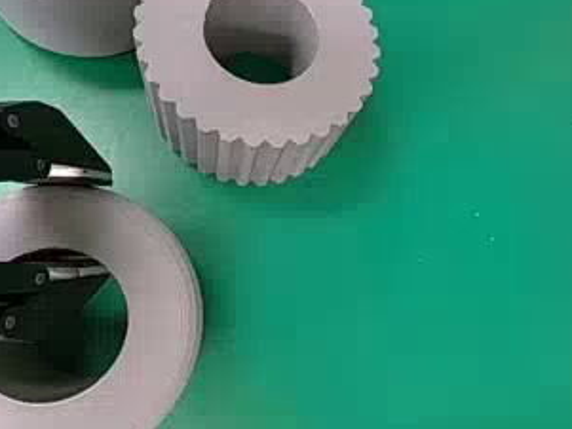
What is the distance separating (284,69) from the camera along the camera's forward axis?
0.746ft

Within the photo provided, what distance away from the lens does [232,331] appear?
19.5 cm

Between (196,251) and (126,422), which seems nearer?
(126,422)

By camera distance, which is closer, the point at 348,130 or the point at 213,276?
the point at 213,276

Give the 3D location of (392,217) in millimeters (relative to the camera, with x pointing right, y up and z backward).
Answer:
(56, -2, -219)

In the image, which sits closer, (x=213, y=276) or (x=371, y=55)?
(x=371, y=55)

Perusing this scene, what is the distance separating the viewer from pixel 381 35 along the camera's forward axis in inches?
9.52

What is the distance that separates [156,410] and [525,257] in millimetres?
198

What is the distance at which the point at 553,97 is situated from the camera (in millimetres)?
252

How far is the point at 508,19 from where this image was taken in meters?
0.260

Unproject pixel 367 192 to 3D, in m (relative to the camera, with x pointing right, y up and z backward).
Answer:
(0.043, 0.012, -0.220)

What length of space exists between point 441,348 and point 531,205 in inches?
3.77

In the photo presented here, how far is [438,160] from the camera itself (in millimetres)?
229

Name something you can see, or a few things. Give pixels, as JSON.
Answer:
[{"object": "gray ring", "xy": [170, 308]}]

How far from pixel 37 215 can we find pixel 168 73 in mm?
72

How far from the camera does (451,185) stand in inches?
8.93

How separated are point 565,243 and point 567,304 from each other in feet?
0.109

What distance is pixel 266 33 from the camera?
0.682 ft
